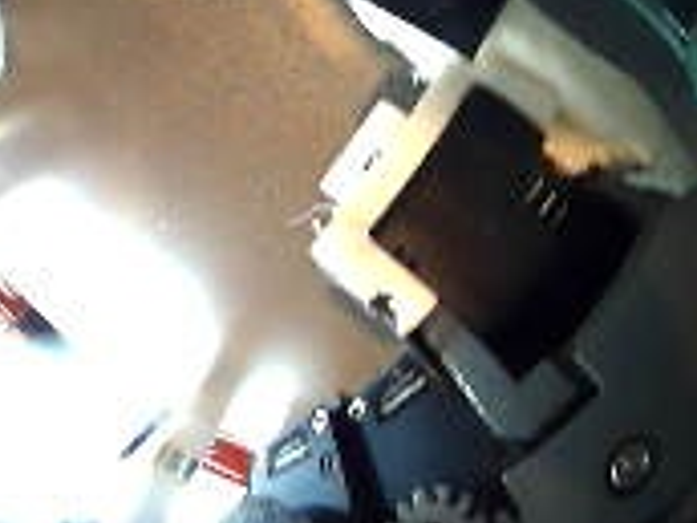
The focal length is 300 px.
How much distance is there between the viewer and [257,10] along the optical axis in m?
0.051

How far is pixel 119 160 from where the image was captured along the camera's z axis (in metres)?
0.088

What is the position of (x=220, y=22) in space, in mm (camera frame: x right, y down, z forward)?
(-26, -56, 53)

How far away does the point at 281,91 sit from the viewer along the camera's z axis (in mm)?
65

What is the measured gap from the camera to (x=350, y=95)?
6.5 cm

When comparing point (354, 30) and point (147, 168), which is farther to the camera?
point (147, 168)

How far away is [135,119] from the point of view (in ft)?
0.245

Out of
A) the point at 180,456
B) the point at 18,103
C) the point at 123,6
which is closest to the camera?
the point at 123,6

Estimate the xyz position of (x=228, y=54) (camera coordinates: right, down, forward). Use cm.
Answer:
(-2.6, -5.0, 5.9)

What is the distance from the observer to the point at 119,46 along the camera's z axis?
0.057 metres

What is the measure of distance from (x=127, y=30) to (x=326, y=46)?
0.058m

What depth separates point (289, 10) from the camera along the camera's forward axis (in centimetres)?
5.1

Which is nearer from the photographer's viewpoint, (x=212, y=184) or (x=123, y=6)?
(x=123, y=6)

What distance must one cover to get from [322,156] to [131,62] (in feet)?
0.209

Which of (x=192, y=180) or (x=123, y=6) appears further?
(x=192, y=180)

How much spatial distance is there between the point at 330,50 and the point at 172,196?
7.6 centimetres

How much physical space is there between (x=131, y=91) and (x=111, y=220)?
0.250 feet

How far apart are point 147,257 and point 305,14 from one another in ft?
0.424

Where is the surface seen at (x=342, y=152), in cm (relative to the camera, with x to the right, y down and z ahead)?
(-0.1, -2.7, 7.5)

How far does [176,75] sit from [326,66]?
4.2cm

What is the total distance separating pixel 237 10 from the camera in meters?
0.051

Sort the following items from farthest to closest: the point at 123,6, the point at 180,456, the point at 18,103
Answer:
the point at 180,456 > the point at 18,103 > the point at 123,6

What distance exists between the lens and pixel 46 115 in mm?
76
